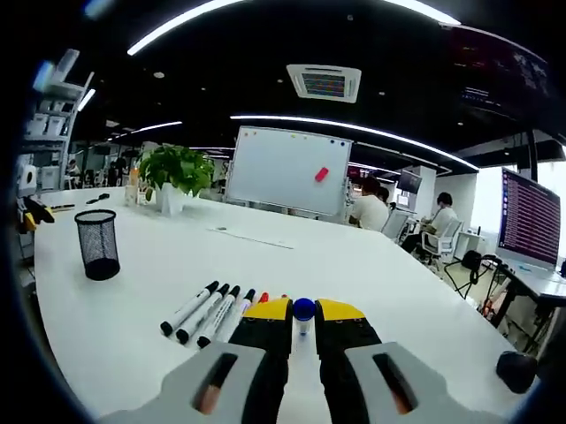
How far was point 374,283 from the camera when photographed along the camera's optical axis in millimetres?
365

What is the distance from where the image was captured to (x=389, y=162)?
529.6 cm

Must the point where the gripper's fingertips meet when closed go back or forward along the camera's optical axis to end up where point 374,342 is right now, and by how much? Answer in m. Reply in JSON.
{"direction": "back", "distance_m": 0.070}

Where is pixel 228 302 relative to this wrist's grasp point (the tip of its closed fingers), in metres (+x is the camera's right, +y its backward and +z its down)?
(-0.102, -0.091, 0.060)

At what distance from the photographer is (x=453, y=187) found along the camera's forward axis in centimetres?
422.3

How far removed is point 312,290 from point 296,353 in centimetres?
15.6

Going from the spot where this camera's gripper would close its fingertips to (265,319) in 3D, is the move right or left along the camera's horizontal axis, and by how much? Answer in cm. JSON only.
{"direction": "left", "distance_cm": 2.6}

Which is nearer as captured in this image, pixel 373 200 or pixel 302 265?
pixel 302 265

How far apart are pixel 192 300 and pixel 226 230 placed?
0.409 meters

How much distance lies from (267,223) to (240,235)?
0.834 feet

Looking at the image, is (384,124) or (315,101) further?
(384,124)

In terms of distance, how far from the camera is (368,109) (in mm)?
2896

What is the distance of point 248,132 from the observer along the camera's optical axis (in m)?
1.354

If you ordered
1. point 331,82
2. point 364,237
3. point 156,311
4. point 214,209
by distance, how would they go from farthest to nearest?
point 331,82, point 214,209, point 364,237, point 156,311

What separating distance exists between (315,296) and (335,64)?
2.685 m

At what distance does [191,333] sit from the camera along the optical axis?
0.148 meters

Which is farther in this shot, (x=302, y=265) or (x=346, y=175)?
(x=346, y=175)

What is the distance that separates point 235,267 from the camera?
1.154 feet

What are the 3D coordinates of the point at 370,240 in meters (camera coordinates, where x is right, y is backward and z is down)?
(0.332, -0.796, 0.112)

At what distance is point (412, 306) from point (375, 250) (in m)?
0.382

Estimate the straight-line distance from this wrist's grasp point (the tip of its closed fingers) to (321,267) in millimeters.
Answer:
308

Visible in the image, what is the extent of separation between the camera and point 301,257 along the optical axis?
0.473 m

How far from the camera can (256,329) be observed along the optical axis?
68 mm

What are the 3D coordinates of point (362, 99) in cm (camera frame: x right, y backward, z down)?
(111.9, -259.8, -200.0)

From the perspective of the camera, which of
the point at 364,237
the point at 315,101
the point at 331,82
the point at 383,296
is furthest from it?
the point at 315,101

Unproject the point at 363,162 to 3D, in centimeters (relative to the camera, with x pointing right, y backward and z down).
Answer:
(208.0, -535.5, -167.4)

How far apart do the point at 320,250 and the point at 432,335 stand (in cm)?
40.7
